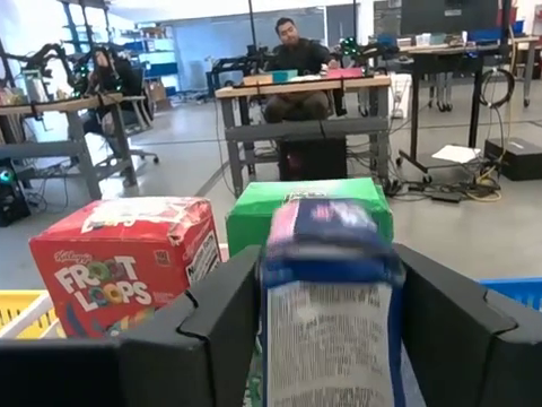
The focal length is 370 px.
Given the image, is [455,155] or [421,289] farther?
[455,155]

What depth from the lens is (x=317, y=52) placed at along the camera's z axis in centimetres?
315.6

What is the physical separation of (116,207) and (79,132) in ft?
10.484

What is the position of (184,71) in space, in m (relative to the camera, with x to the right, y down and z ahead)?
(-1.257, -1.937, 5.475)

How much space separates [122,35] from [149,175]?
2731 millimetres

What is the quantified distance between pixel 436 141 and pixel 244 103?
6.805 feet

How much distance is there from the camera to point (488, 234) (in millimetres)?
2016

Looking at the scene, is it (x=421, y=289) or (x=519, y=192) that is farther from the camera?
(x=519, y=192)

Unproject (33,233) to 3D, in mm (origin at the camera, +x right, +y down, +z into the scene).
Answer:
(-1683, 212, 2722)

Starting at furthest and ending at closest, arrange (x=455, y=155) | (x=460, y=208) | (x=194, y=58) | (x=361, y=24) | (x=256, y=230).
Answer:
(x=194, y=58) > (x=361, y=24) > (x=455, y=155) > (x=460, y=208) > (x=256, y=230)

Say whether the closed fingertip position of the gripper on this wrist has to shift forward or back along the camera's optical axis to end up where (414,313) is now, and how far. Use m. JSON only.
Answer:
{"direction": "back", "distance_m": 0.024}

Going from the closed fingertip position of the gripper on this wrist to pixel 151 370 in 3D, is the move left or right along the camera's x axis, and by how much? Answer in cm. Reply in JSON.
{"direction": "left", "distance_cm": 3.2}

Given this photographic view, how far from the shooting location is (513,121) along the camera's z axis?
4.265m

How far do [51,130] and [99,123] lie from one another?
386mm

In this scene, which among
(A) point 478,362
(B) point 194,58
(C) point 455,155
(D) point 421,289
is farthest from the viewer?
(B) point 194,58

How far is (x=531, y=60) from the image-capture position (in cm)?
524.3

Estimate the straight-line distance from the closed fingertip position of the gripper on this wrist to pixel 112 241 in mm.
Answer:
101

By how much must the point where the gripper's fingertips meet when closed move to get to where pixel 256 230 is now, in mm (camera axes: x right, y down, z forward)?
(-24, -6, 53)

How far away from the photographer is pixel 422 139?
384.8 cm

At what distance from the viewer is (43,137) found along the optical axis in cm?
319.6

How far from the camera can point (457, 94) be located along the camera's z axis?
5633 millimetres

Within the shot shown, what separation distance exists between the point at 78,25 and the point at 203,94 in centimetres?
176.2

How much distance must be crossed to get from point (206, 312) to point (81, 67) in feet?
12.144

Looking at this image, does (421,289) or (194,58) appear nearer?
(421,289)

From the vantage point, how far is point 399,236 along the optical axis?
2.136m

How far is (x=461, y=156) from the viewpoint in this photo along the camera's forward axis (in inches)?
112.80

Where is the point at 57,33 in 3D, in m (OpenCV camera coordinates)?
(-2.578, -2.059, 4.582)
